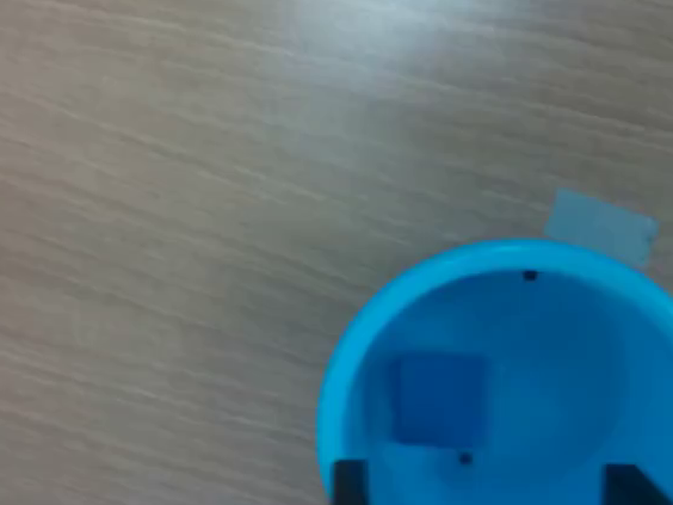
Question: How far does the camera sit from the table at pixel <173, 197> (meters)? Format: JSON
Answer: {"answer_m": 0.263}

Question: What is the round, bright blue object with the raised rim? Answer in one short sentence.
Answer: It is a blue bowl.

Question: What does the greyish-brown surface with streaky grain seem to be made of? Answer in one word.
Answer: Wood

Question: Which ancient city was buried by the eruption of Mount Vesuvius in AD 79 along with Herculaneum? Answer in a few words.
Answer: Pompeii

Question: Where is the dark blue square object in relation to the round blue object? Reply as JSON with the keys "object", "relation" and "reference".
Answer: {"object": "dark blue square object", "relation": "in", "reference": "round blue object"}

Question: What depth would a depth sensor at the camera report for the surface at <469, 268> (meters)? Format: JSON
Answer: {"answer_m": 0.175}

